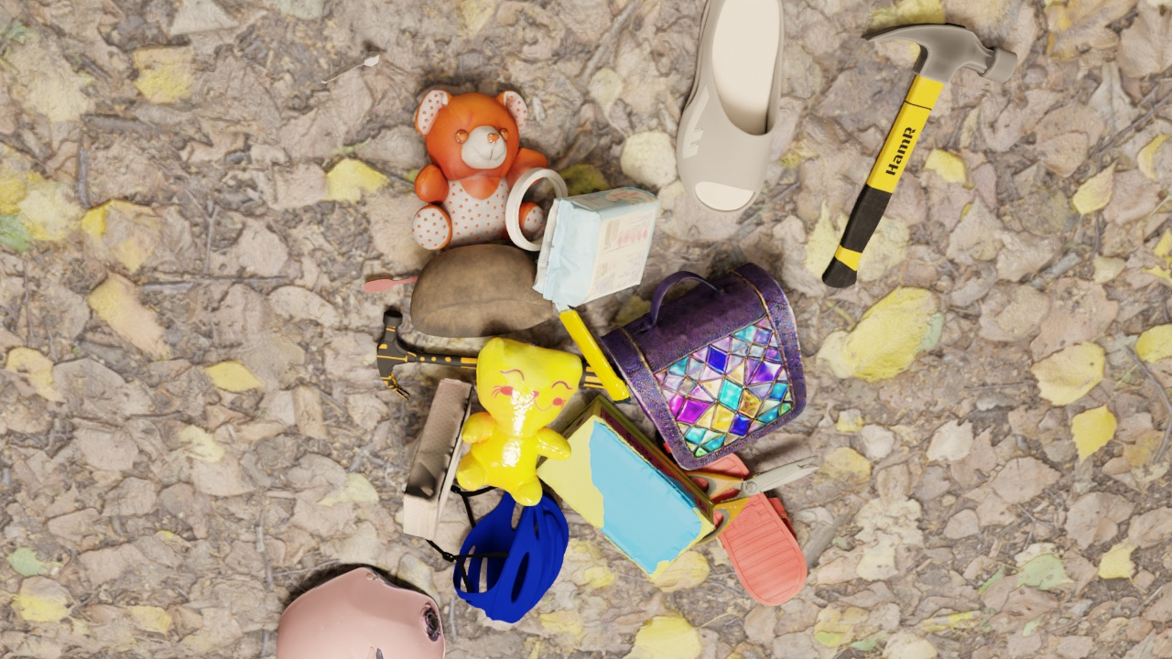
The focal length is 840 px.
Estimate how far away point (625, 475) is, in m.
1.06
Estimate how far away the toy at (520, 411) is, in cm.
102.2
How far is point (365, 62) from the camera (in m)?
0.83
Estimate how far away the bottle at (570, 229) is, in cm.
99.5
